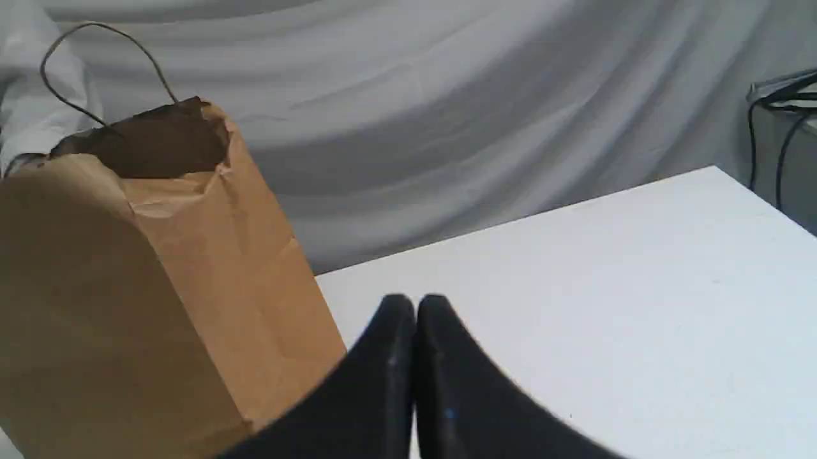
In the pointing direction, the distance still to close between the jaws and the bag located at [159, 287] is 19.9 cm.
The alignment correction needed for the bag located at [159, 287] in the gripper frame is 14.6 cm to the left and 9.4 cm down.
